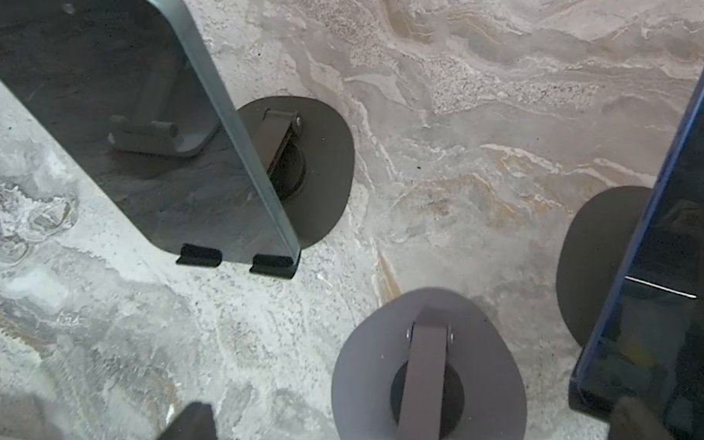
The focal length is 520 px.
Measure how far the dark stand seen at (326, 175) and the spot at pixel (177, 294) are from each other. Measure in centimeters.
9.2
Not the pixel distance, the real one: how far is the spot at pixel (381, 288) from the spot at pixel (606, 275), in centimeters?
10.7
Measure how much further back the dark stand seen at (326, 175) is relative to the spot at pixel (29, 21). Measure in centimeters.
13.8
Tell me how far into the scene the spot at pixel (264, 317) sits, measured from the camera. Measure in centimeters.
27.0
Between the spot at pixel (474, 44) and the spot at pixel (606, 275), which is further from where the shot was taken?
spot at pixel (474, 44)
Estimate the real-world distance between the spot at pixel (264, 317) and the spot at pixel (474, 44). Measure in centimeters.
17.5
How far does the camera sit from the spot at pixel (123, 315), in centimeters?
28.5
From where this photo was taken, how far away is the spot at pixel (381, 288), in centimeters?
26.1
